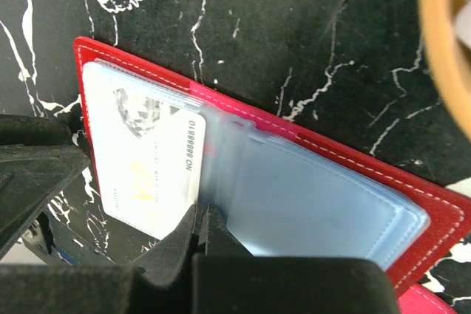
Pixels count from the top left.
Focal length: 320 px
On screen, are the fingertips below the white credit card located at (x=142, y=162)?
yes
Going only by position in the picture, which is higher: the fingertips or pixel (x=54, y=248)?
the fingertips
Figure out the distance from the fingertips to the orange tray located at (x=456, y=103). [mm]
117 mm
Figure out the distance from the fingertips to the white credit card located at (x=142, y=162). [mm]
36 mm
